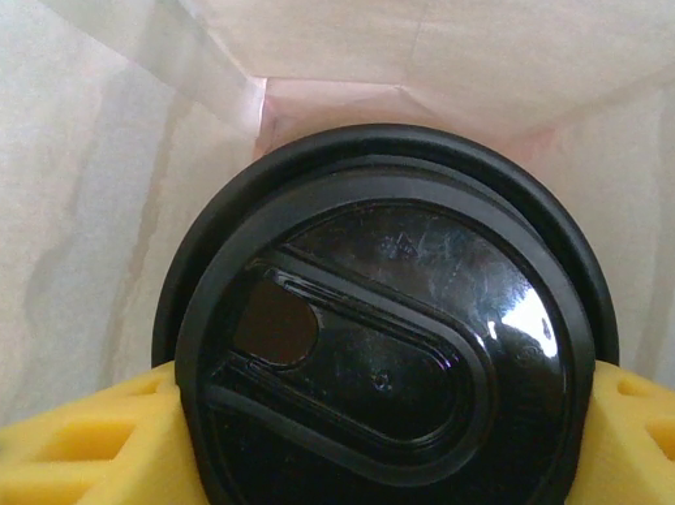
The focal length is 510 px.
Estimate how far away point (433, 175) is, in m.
0.082
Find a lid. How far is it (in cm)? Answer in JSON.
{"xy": [385, 349], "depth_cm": 8.2}
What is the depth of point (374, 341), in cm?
8.2
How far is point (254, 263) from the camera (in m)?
0.081
